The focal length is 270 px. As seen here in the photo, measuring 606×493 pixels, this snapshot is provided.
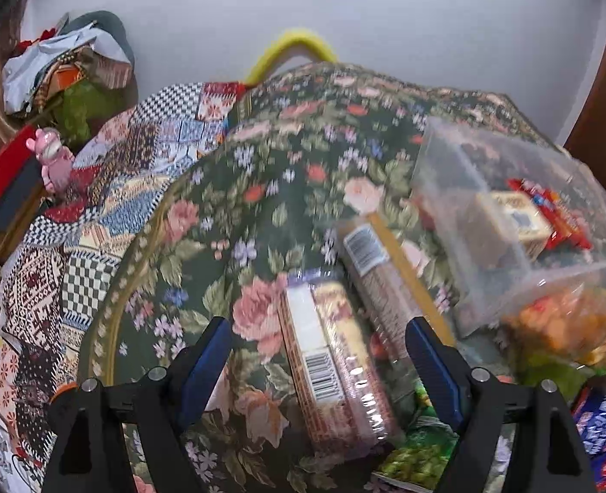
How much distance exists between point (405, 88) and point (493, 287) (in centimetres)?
60.0

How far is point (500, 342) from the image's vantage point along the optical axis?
14.2 cm

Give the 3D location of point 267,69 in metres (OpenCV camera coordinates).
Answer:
(-0.193, -0.888, 1.106)

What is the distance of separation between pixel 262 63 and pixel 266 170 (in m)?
1.192

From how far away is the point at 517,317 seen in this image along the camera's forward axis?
0.124 m

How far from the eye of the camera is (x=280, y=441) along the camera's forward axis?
117 mm

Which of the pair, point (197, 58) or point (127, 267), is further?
point (197, 58)

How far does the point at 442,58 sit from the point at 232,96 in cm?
118.5

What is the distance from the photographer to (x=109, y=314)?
0.193 metres

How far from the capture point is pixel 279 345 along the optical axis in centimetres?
15.9

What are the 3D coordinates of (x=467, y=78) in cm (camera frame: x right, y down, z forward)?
(94.6, -100.0, 109.6)

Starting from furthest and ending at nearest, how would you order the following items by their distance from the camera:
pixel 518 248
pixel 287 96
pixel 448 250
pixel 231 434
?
1. pixel 287 96
2. pixel 448 250
3. pixel 231 434
4. pixel 518 248

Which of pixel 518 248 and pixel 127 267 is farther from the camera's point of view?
pixel 127 267

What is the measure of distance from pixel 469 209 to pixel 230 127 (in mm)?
536

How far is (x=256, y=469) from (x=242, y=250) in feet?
0.514

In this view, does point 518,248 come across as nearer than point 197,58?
Yes

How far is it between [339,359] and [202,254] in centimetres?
15.2

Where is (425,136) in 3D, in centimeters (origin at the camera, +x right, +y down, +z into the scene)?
(10.7, -9.8, 20.2)

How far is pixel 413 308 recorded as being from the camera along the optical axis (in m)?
0.139

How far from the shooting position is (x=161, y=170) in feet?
1.949

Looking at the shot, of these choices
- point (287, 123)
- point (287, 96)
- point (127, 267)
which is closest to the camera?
point (127, 267)

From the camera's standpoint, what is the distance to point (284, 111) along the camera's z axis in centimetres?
33.8

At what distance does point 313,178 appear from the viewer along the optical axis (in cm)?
23.4
